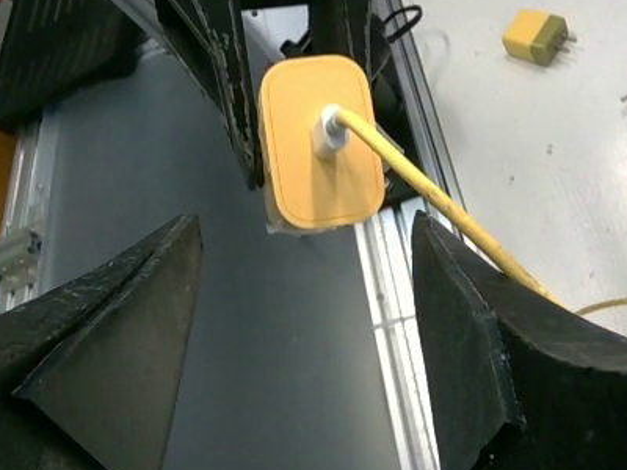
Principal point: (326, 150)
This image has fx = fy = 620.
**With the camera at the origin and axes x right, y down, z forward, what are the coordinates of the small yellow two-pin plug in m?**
[0.191, -0.104, 0.556]

